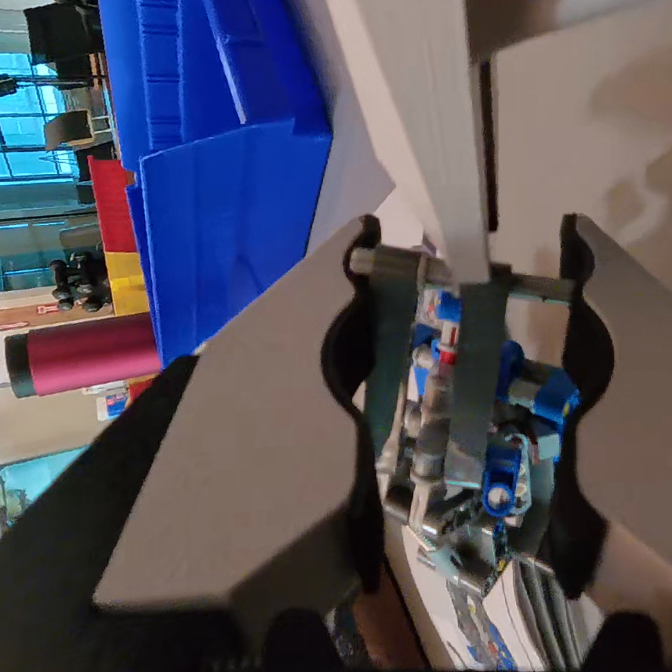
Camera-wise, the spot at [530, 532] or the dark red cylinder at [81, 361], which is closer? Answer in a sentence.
The spot at [530, 532] is closer to the camera.
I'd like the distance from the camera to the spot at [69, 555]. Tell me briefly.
Approximately 7.6 centimetres.
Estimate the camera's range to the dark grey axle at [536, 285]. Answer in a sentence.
The camera is 11.4 centimetres from the dark grey axle at [536, 285].
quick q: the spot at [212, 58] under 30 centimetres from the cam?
no
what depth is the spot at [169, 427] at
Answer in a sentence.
Its depth is about 8.9 centimetres.
